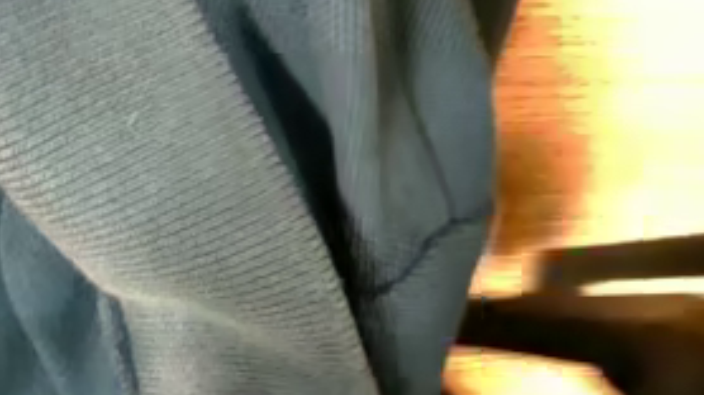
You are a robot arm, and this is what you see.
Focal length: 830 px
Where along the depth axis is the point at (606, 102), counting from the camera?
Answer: 0.228 m
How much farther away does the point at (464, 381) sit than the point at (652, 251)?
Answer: 0.041 m
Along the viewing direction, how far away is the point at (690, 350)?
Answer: 0.120 m
